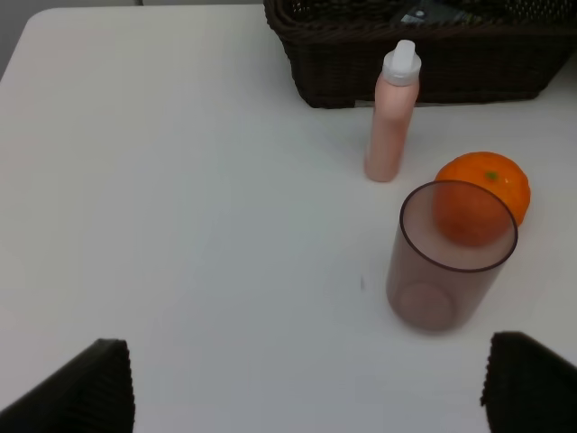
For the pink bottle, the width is 3.0 centimetres.
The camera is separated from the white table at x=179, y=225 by 45.9 centimetres.
